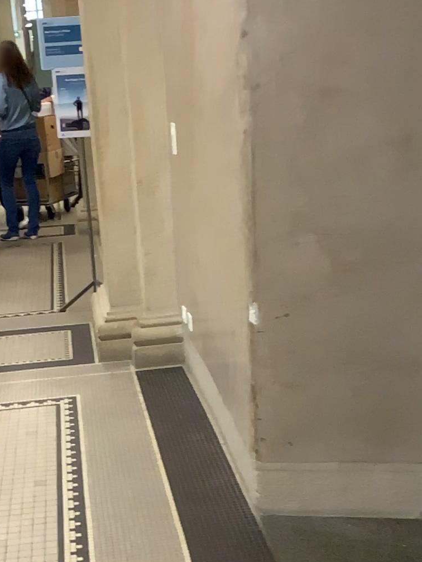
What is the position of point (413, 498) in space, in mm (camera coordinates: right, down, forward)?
(681, 729, 2972)

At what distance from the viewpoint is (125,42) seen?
4.50 meters

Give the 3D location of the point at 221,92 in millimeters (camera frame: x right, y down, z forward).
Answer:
(31, -599, 2947)

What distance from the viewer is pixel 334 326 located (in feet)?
9.36

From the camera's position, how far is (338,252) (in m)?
2.79

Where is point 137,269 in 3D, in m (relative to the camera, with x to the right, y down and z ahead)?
(-0.39, -0.07, 4.73)

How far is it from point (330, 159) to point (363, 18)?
1.31 ft

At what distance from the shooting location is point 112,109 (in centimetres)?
469

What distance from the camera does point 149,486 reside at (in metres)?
3.26

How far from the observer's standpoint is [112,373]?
15.1 ft

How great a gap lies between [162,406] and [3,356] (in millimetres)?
1266

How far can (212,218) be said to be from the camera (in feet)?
10.9

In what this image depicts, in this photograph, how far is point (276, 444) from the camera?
2.98m

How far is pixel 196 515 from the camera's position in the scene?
9.91 ft
